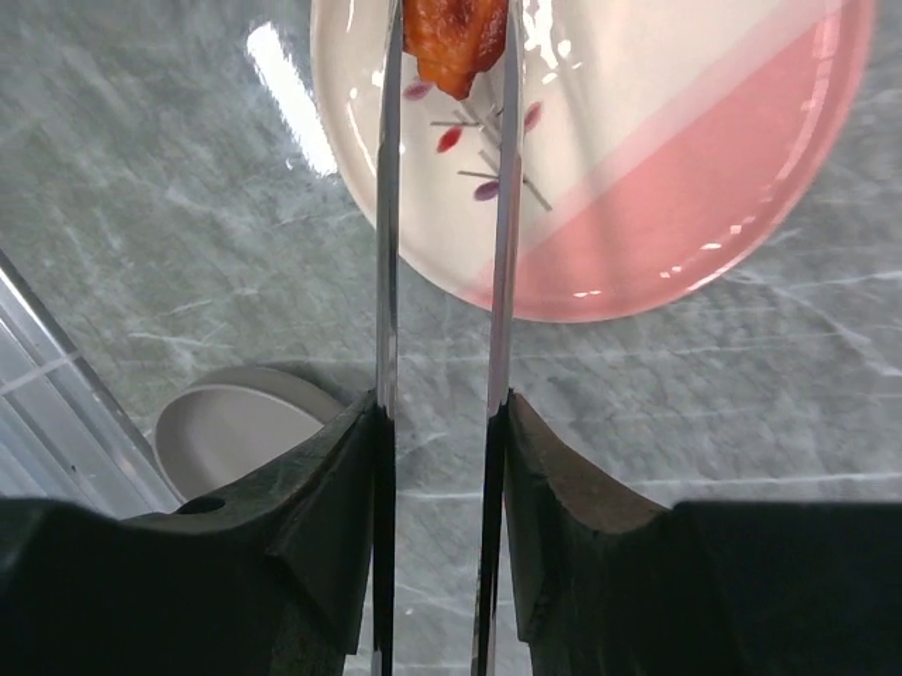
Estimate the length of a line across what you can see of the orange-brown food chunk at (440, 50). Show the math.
Physical span: about 3.2 cm
Edge pixels: (405, 50), (502, 50)
Apparent span = 502 - 405 = 97 px
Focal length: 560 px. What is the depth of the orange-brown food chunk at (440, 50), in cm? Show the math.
Depth = focal length * physical span / apparent span = 560 * 3.2 / 97 = 18.5 cm
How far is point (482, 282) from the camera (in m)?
0.25
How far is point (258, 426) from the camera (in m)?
0.28
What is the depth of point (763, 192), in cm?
22.8
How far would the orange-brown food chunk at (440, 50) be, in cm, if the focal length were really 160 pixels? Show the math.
Depth = focal length * physical span / apparent span = 160 * 3.2 / 97 = 5.3 cm
